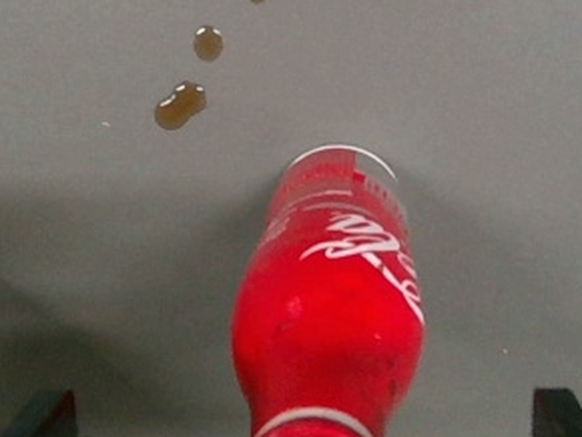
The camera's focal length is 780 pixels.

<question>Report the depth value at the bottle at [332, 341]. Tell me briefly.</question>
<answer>Its depth is about 7.1 inches.</answer>
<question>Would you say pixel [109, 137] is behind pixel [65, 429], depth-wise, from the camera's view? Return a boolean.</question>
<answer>True</answer>
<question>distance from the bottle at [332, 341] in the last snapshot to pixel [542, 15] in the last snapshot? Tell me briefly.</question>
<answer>Somewhere around 6.8 inches.</answer>
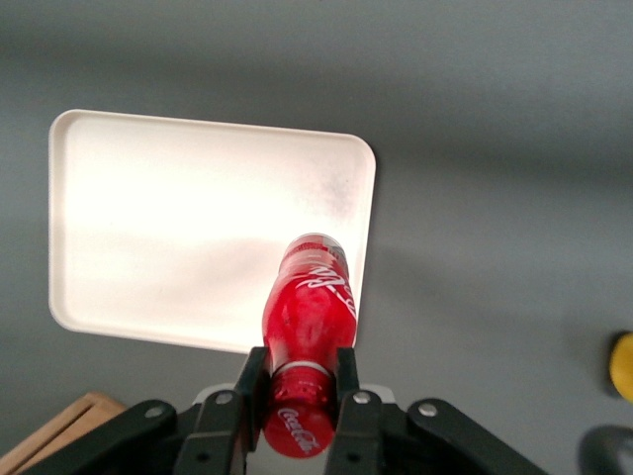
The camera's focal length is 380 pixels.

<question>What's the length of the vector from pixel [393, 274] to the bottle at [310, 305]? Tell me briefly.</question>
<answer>Just about 11.0 inches.</answer>
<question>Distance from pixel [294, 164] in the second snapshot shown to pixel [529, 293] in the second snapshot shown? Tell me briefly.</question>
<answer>Roughly 12.3 inches in a straight line.</answer>
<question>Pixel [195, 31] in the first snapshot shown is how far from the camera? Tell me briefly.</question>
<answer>Pixel [195, 31] in the first snapshot shown sits about 11.6 inches away.</answer>
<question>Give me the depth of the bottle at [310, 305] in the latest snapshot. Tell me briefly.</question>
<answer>Roughly 7.3 inches.</answer>
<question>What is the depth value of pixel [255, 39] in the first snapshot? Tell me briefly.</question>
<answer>Somewhere near 11.6 inches.</answer>
